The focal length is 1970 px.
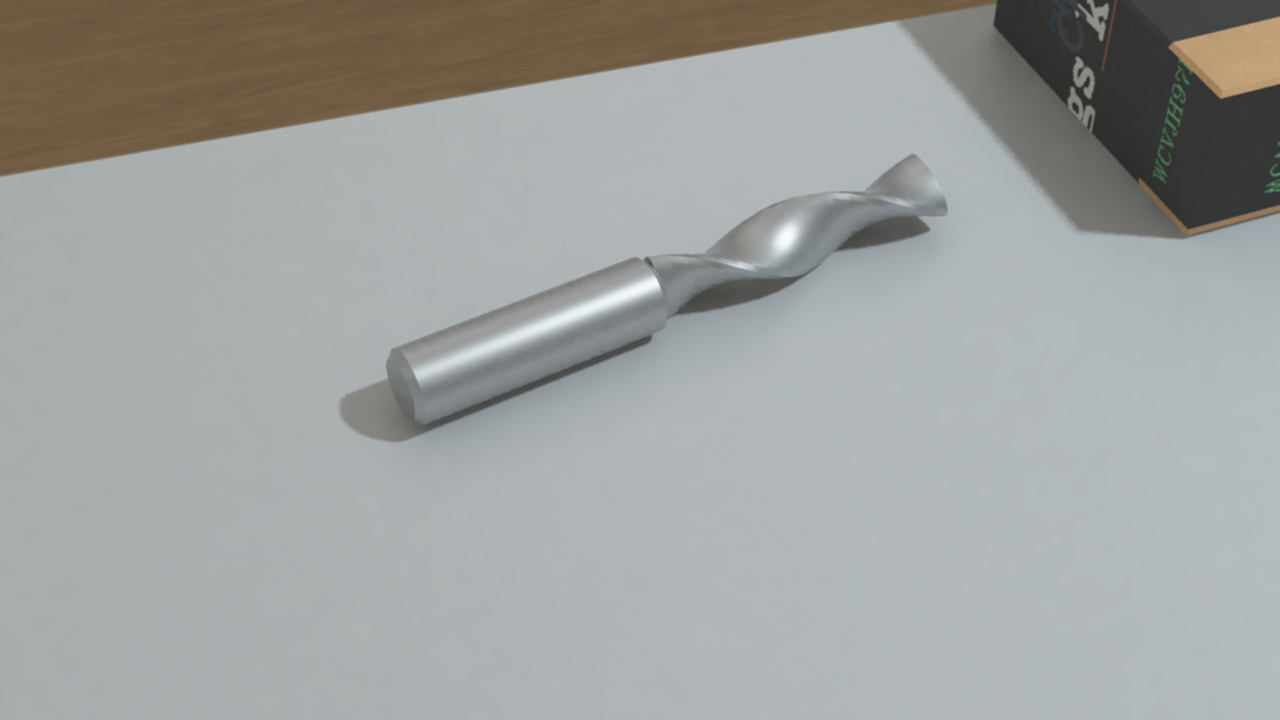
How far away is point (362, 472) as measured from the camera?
29.8cm

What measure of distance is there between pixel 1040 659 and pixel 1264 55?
4.57 inches

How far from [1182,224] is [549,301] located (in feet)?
0.368

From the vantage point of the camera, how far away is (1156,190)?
343 millimetres

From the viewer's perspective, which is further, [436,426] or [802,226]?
[802,226]

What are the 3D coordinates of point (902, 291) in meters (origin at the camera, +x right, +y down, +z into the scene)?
(0.044, -0.011, 0.328)

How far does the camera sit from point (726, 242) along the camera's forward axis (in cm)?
32.4

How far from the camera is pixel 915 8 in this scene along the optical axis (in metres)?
1.948

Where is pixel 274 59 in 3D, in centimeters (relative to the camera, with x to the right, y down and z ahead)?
(-35.0, -28.8, 188.4)

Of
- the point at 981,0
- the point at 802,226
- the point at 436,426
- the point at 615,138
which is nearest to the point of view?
the point at 436,426

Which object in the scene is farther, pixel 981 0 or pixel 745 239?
pixel 981 0

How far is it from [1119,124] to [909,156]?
0.132 ft

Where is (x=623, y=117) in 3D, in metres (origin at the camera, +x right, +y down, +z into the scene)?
(-0.003, -0.045, 0.363)

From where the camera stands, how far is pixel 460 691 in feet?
0.880

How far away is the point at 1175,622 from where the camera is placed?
0.908 ft

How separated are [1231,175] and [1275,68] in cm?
1.9

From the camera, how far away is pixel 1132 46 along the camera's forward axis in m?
0.338

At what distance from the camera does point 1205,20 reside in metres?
0.332

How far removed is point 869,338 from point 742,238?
0.027 meters

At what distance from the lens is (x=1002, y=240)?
1.108 ft

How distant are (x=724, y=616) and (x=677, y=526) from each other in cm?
1.8

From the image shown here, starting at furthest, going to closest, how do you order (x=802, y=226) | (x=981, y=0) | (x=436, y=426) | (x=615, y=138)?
1. (x=981, y=0)
2. (x=615, y=138)
3. (x=802, y=226)
4. (x=436, y=426)
